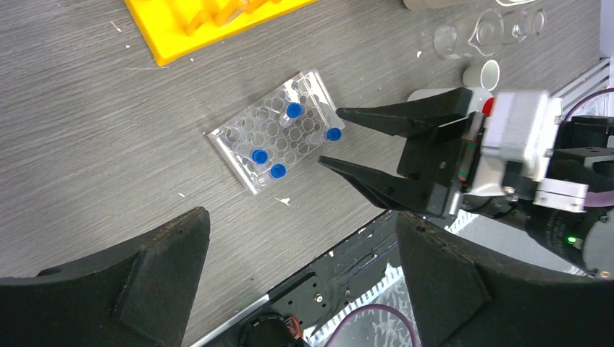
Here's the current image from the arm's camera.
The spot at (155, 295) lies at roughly 0.10 m from the camera.
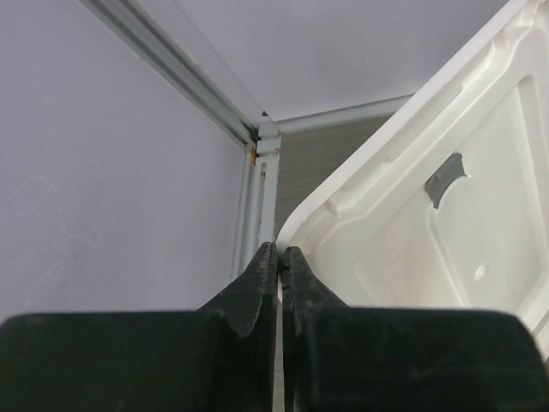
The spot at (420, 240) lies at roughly 0.17 m from the camera.
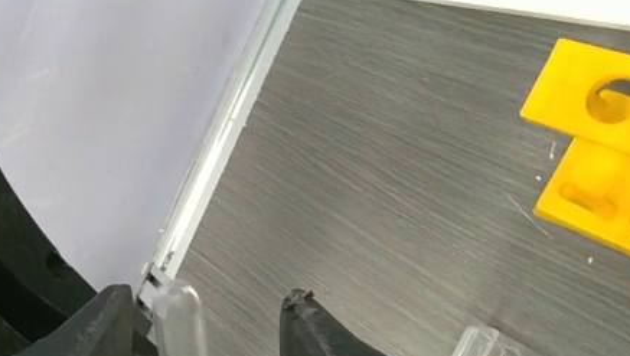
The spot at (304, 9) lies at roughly 0.53 m from the camera.
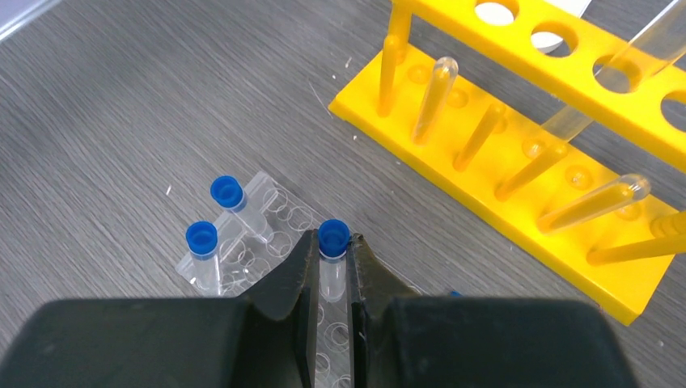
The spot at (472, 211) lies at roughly 0.23 m from the camera.
